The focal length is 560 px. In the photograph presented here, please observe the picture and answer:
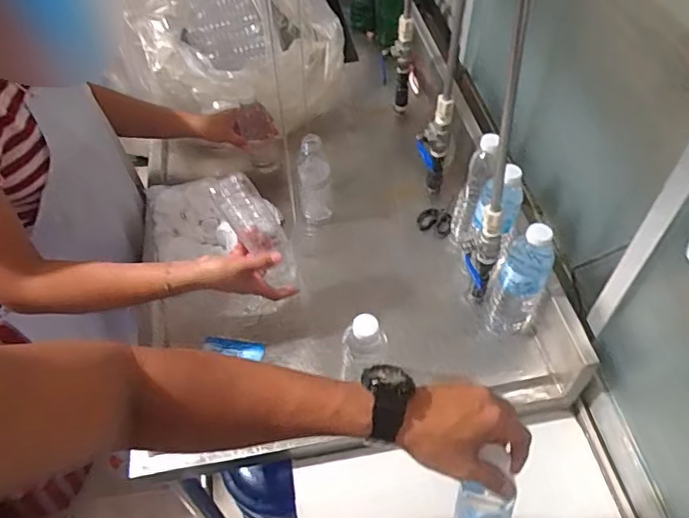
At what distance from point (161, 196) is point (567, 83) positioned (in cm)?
72.9

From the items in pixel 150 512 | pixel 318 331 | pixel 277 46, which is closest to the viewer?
pixel 318 331

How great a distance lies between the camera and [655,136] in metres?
0.96

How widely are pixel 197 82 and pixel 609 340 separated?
2.726ft

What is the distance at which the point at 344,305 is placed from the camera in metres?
0.89

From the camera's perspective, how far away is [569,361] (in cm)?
81.6

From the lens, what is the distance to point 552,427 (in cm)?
82.4

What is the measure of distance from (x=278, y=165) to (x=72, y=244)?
38.6 cm

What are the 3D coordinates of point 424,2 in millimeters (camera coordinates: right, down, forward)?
(200, -638, 1401)

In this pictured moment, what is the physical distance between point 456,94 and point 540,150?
7.88 inches

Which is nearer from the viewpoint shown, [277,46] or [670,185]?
[670,185]

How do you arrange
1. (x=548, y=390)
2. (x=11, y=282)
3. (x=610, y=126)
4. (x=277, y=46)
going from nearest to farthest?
1. (x=11, y=282)
2. (x=548, y=390)
3. (x=610, y=126)
4. (x=277, y=46)

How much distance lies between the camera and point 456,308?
2.918 ft

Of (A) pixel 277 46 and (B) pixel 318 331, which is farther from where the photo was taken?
(A) pixel 277 46

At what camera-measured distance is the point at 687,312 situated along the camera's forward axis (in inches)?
26.32

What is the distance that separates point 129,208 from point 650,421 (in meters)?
0.88

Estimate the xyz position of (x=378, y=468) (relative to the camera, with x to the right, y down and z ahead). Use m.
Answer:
(0.048, 0.290, 0.778)

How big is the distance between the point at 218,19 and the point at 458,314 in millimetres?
781

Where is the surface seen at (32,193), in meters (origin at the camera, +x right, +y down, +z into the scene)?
(-0.448, -0.094, 0.808)

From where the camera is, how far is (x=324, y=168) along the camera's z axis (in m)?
0.94

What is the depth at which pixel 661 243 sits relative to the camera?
60.4 centimetres

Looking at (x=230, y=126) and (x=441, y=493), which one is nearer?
(x=441, y=493)

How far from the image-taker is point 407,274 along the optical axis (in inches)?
36.86
